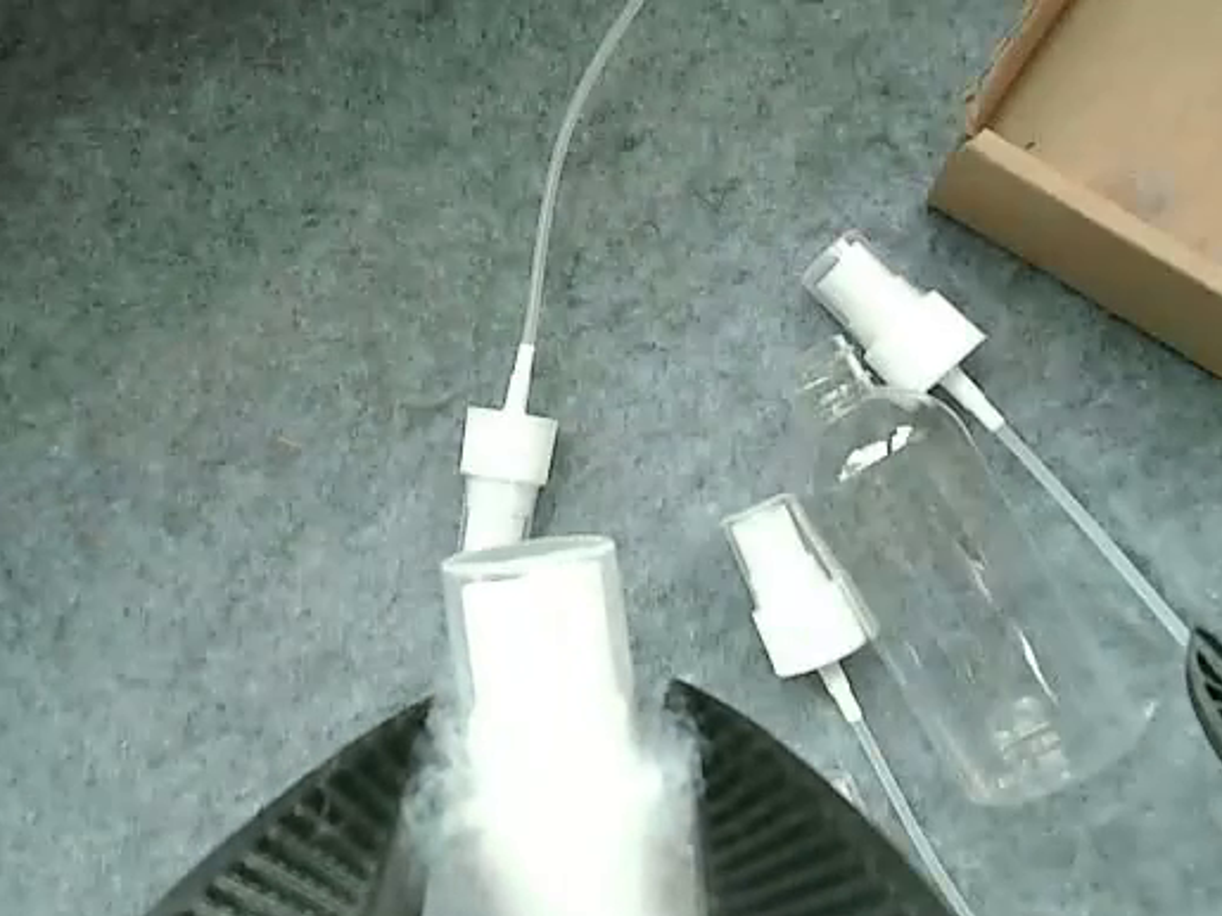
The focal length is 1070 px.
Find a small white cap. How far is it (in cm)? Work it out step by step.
Position in the image: (805, 618)
Edge pixels: (754, 505), (826, 663)
Apparent span = √((826 − 754)² + (663 − 505)²) = 174 px
Actual span ≈ 4.1 cm
Distance = focal length × actual span ÷ apparent span = 1070 × 4.1 ÷ 174 = 25.2 cm
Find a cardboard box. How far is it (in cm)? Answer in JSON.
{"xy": [1123, 160], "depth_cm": 25.4}
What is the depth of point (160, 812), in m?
0.294
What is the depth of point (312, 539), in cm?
28.7
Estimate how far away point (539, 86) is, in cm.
27.6
